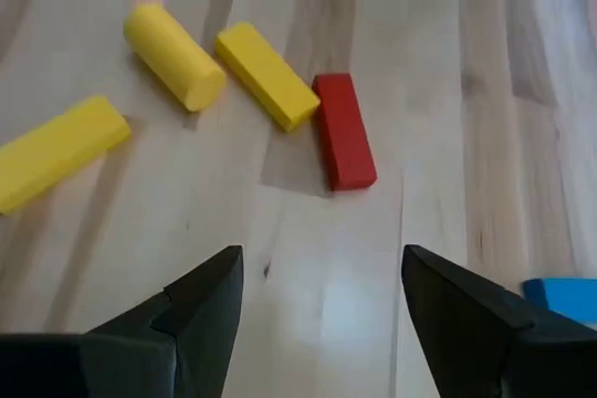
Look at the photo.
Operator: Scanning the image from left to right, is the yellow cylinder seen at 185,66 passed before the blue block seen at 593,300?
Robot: Yes
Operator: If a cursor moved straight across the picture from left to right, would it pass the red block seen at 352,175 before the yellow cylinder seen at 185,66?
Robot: No
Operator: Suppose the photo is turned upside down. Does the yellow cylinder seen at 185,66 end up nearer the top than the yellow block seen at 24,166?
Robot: No
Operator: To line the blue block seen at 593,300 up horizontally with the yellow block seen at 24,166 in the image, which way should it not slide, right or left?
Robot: Right
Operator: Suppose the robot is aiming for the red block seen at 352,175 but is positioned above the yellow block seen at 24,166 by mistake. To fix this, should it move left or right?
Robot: Right
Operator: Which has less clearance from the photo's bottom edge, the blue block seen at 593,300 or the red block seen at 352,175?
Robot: The blue block
